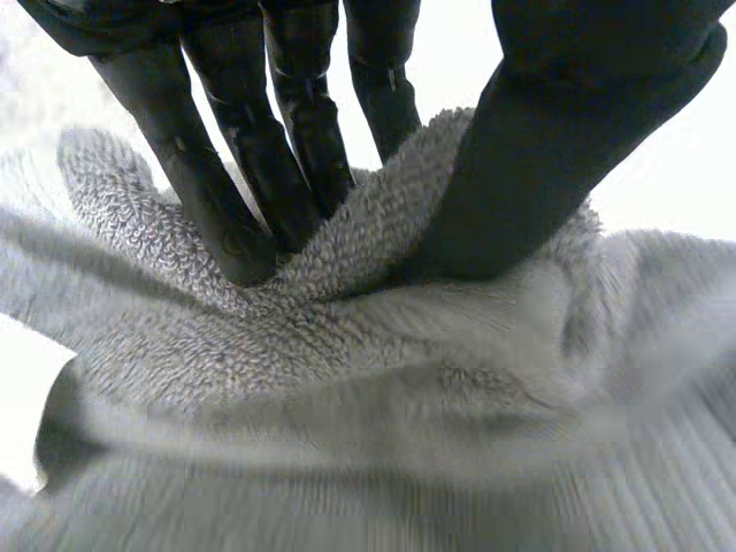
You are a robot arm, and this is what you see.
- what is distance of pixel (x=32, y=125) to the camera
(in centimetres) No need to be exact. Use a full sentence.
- The z-distance from the camera to pixel (x=32, y=125) is 60 centimetres.
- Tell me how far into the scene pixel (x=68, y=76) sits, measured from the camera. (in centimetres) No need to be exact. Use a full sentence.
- Measured from the camera, pixel (x=68, y=76) is 62 centimetres away.
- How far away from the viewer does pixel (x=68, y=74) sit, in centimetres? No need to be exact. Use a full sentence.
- The camera sees pixel (x=68, y=74) at a depth of 62 centimetres.
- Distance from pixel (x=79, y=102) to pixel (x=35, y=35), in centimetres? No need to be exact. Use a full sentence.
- Going straight from pixel (x=35, y=35) to pixel (x=79, y=102) covers 9 centimetres.
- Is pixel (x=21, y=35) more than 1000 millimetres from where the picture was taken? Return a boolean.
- False
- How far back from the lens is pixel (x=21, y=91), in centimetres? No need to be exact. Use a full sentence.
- The camera is separated from pixel (x=21, y=91) by 59 centimetres.
